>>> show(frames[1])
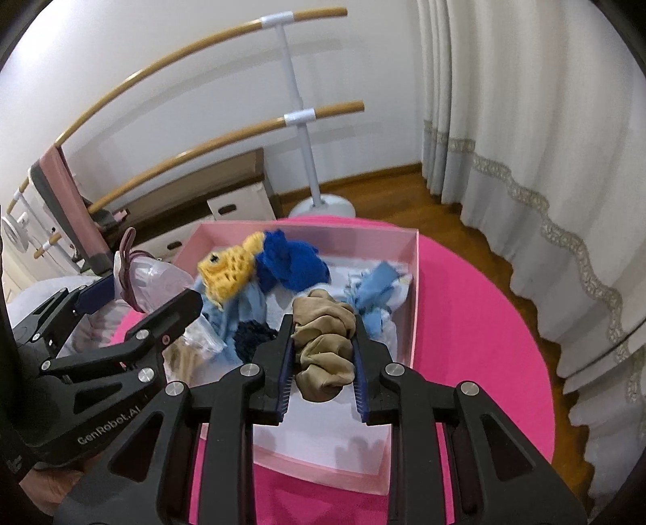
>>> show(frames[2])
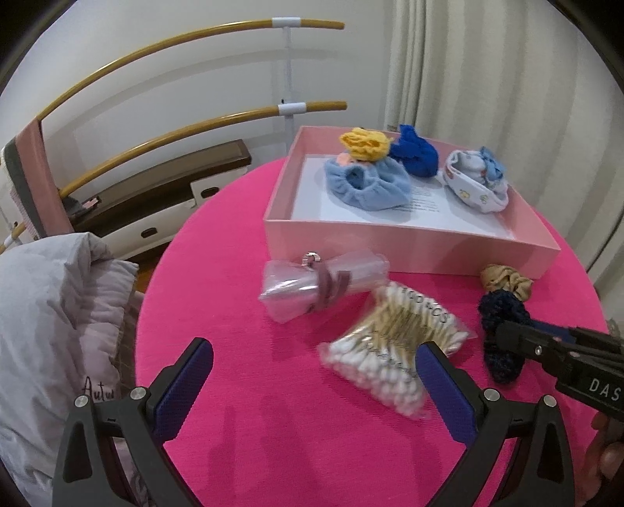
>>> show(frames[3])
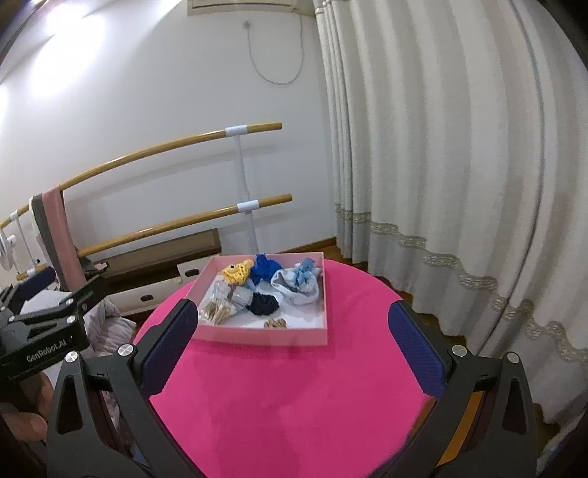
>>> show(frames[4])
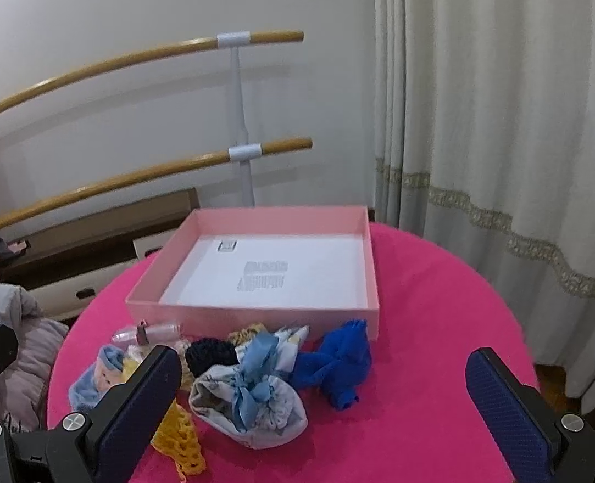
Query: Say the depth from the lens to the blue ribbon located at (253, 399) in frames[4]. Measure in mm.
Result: 243 mm
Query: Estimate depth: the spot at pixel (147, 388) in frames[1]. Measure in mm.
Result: 69 mm
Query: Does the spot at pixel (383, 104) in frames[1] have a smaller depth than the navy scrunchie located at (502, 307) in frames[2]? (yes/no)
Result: no
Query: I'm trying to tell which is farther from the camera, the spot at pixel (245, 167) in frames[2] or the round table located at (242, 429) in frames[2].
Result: the spot at pixel (245, 167) in frames[2]
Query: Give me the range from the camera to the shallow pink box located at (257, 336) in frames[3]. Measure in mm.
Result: 370 mm
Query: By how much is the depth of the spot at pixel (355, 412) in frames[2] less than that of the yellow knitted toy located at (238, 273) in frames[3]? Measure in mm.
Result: 359 mm
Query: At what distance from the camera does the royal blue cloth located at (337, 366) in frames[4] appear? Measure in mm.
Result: 290 mm
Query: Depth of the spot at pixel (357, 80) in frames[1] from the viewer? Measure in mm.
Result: 1181 mm
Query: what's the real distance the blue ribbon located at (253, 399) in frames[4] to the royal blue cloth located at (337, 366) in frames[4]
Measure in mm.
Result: 86 mm
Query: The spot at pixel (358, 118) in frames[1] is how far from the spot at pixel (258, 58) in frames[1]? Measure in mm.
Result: 726 mm
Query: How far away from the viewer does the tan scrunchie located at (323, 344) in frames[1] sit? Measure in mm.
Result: 89 mm
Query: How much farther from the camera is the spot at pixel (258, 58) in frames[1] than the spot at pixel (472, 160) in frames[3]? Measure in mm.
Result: 276 mm
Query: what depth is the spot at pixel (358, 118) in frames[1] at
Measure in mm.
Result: 1383 mm
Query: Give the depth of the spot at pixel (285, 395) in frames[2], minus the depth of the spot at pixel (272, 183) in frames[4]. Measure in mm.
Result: -1758 mm
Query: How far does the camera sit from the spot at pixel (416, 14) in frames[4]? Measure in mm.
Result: 1177 mm
